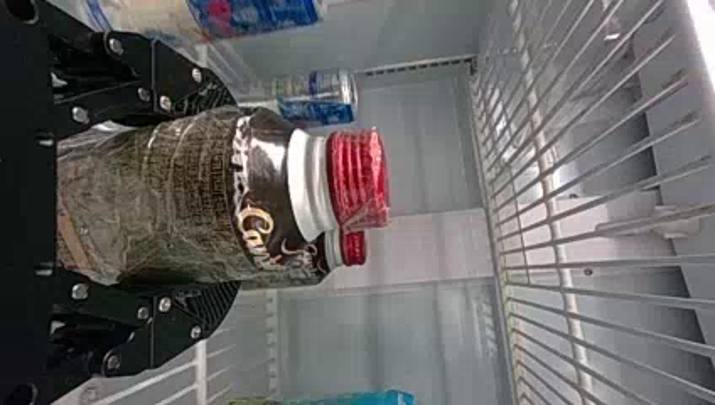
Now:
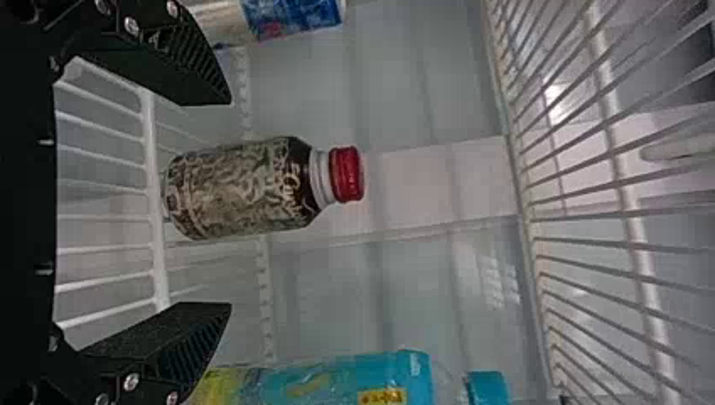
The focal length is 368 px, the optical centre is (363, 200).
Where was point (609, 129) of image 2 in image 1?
[551, 223]
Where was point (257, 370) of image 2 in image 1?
[272, 402]
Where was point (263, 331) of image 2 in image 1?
[270, 371]
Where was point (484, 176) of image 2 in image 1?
[467, 242]
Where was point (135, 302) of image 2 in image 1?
hidden
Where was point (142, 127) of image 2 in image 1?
hidden
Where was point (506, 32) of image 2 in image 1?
[488, 123]
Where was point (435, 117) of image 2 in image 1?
[428, 189]
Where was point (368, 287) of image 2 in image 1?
[364, 334]
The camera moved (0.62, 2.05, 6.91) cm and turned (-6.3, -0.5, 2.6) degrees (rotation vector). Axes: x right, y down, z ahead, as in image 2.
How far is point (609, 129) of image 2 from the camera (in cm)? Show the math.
In image 1: (551, 223)
Lens distortion: small
Corrected for the turn = (551, 223) rotated by (6.3, 0.5, -2.6) degrees = (555, 174)
Disparity in x = 555 − 609 = -54 px
Pixels from centre = 555 − 363 = 192 px
Depth = (focal length × move right − pixels from centre × move ahead) ÷ disparity = (368 × 0.62 − 192 × 6.91) ÷ (-54) = (228.16 − 1326.72) ÷ (-54) = -1098.56 ÷ (-54) = 20.3 cm
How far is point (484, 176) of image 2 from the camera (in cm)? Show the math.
In image 1: (467, 242)
Lens distortion: small
Corrected for the turn = (467, 242) rotated by (6.3, 0.5, -2.6) degrees = (471, 197)
Disparity in y = 197 − 176 = 21 px
Pixels from centre = 197 − 200 = -3 px
Depth = (focal length × move down − pixels from centre × move ahead) ÷ disparity = (368 × 2.05 − (-3) × 6.91) ÷ 21 = (754.4 − (-20.73)) ÷ 21 = 775.13 ÷ 21 = 36.9 cm
